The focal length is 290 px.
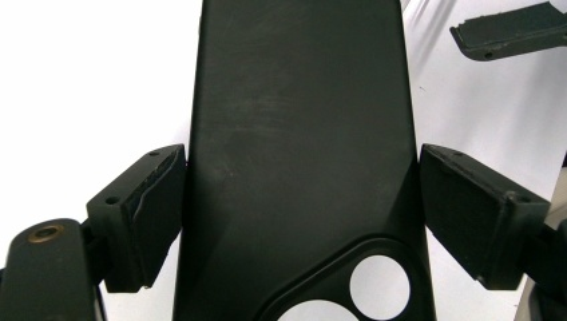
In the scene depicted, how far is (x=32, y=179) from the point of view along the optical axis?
0.690 ft

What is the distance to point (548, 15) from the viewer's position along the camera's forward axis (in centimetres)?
12.3

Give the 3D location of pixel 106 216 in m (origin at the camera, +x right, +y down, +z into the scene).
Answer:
(-0.038, 0.012, 0.062)

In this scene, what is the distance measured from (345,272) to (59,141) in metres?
0.238

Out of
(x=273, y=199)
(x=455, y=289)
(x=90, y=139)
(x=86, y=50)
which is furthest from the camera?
(x=86, y=50)

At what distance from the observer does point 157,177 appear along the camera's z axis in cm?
7.6

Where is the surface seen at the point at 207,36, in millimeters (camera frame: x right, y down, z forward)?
(-25, -41, 97)

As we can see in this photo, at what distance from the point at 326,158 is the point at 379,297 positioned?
0.500 ft

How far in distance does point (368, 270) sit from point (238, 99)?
162 millimetres

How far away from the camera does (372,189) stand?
0.086 m

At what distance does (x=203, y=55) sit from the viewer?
0.312ft

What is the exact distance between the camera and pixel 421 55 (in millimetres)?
252

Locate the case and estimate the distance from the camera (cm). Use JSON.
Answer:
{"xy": [294, 154], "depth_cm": 8.7}

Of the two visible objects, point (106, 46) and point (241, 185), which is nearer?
point (241, 185)

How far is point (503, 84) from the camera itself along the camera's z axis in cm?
24.7

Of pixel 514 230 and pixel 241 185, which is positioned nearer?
pixel 514 230

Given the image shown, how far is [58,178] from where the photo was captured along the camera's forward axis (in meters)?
0.211

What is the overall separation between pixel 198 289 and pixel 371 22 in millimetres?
101
